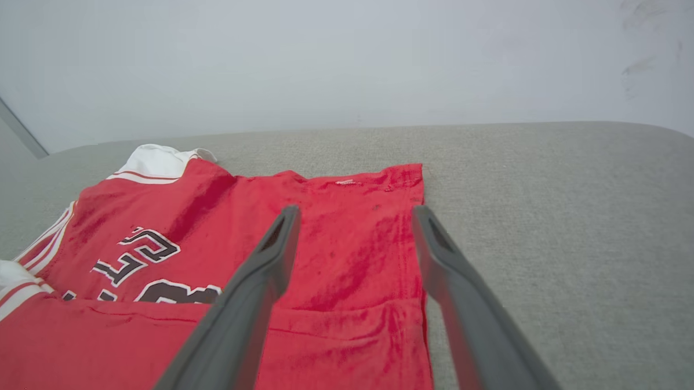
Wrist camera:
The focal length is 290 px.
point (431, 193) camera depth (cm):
27.5
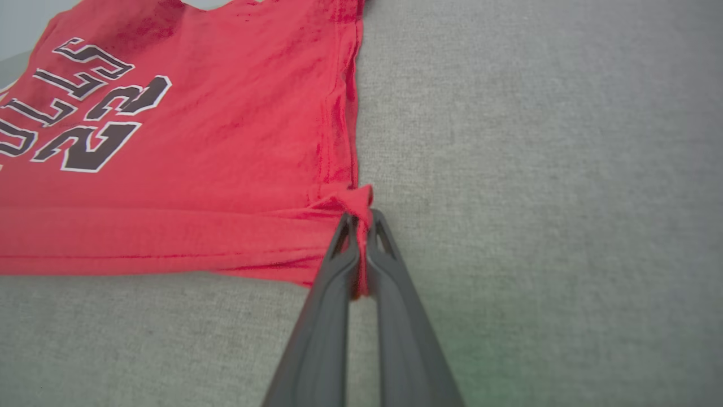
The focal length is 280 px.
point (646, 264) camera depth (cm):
10.7
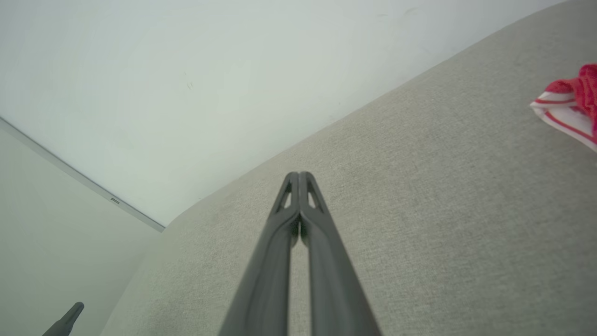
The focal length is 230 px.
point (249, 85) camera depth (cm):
62.8
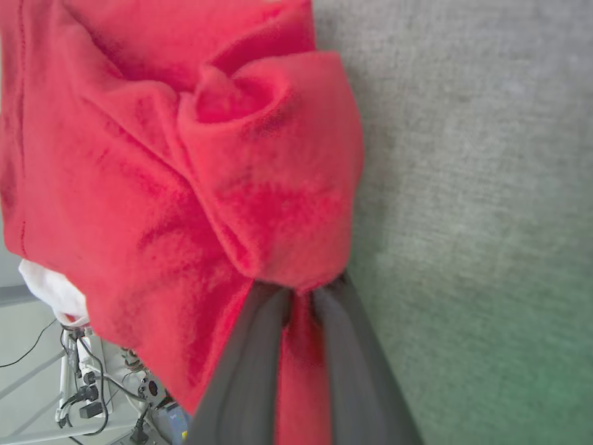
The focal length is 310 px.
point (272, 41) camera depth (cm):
8.5
